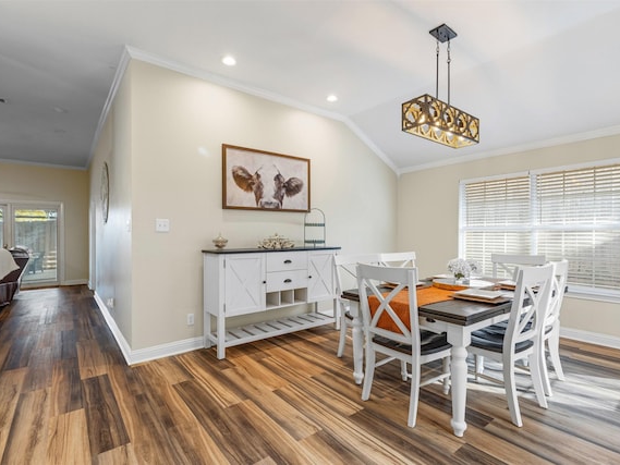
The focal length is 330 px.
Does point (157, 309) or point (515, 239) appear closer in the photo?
point (157, 309)

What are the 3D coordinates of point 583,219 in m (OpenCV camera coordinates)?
(2.95, -0.14, 3.69)

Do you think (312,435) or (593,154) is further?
(593,154)

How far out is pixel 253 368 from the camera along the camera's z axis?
9.23 feet

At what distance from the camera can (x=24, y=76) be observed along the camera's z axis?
3323 mm

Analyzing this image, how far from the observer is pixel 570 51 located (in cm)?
281

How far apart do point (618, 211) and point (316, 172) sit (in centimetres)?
321

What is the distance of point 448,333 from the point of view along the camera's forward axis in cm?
194

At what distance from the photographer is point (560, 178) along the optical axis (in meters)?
3.85

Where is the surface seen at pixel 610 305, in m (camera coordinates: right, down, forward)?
(3.03, 0.74, 3.46)

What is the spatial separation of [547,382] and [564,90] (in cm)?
263

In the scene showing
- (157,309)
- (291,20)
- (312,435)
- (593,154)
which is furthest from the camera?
(593,154)

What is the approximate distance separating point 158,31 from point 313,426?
3.14 m

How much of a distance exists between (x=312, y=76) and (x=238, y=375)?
297 centimetres

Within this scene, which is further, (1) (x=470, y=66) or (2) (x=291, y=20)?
(1) (x=470, y=66)

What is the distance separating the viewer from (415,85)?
3616 mm

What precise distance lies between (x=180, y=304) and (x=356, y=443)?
2097mm

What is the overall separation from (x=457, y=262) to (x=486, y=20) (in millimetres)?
1859

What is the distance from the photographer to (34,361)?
2879mm

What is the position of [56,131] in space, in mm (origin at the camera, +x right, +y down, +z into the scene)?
(-3958, -1576, 5012)

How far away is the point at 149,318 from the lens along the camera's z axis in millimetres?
3001

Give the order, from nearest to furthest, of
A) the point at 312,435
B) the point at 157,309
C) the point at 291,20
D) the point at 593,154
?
the point at 312,435, the point at 291,20, the point at 157,309, the point at 593,154

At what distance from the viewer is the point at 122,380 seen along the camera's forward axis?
2.54 m
